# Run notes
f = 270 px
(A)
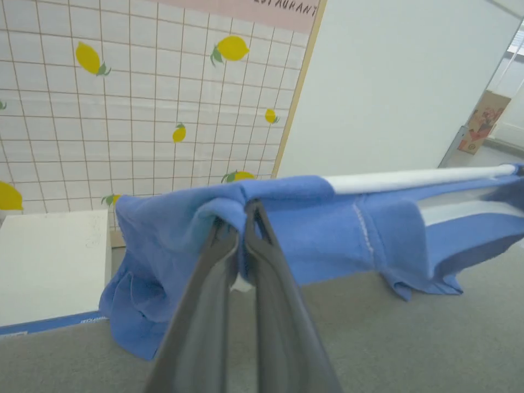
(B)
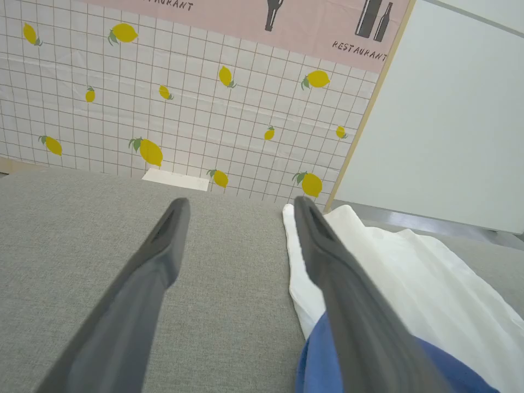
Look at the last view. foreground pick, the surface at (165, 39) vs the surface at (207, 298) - the surface at (207, 298)
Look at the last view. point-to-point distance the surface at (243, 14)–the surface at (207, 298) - 30.4 in
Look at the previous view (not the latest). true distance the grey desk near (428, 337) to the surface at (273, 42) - 23.2 in
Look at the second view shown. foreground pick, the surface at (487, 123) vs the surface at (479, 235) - the surface at (487, 123)
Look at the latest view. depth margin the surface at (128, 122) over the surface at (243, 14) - 4.4 in
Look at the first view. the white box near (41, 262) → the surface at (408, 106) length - 52.6 in
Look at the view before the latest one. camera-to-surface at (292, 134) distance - 38.1 in
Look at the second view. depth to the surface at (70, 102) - 31.0 in
